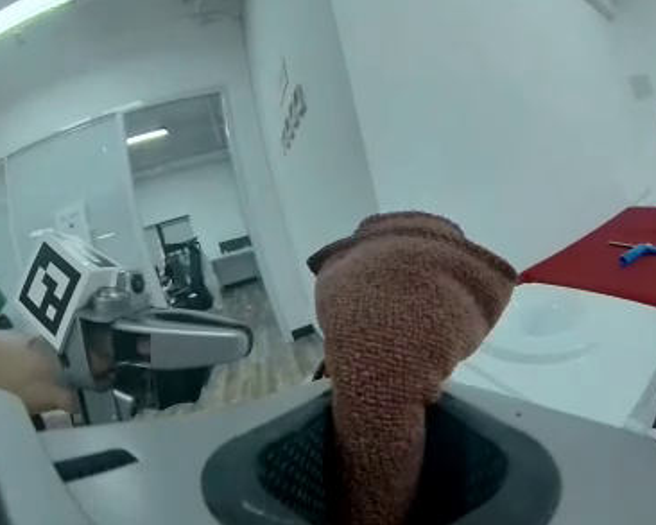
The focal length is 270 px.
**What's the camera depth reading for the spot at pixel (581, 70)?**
72.1 centimetres.

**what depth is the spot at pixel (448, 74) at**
54.5 centimetres.

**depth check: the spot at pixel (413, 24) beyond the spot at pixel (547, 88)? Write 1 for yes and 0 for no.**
0

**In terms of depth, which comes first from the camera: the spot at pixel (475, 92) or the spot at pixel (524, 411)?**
The spot at pixel (524, 411).

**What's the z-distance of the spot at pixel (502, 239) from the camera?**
63.6 centimetres.

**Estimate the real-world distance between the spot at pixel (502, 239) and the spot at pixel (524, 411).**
72.2 centimetres.

